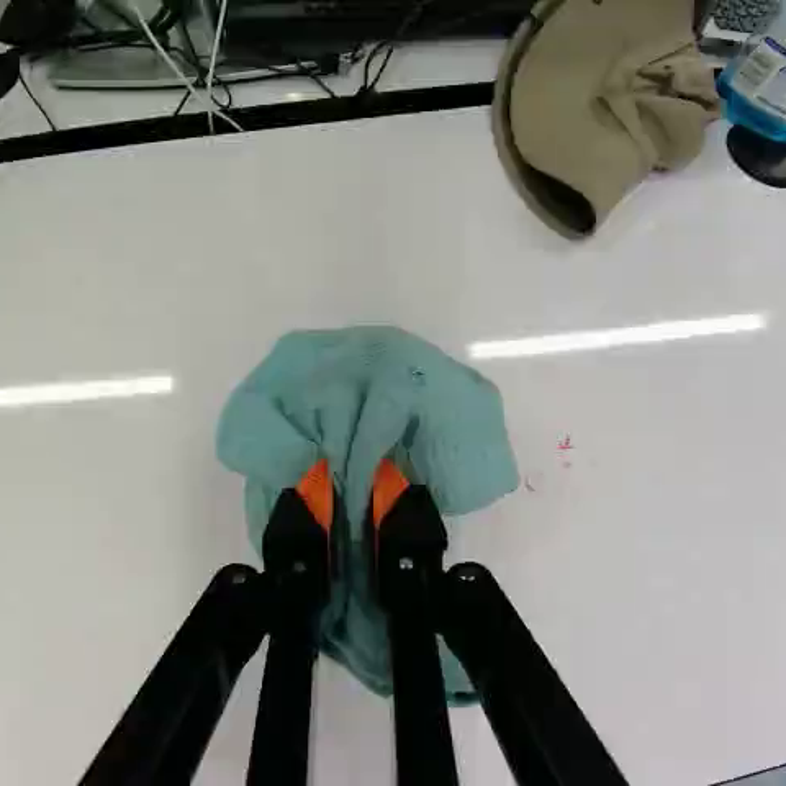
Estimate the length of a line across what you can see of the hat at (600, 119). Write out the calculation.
True size ≈ 20.1 cm
Edge pixels: (492, 119), (716, 119)
Size in pixels = 716 − 492 = 224 px
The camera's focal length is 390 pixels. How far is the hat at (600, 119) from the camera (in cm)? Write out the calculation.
Depth = focal length × true size / size in pixels = 390 × 20.1 / 224 = 35.0 cm
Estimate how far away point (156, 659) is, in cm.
26.6
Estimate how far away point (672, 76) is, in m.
0.36
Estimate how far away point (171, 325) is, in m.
0.34
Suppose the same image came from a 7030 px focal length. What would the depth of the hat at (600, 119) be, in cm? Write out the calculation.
Depth = focal length × true size / size in pixels = 7030 × 20.1 / 224 = 630.8 cm
